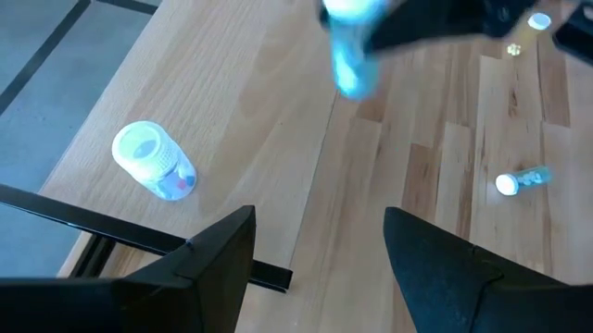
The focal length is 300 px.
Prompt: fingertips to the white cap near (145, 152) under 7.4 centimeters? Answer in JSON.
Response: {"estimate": false}

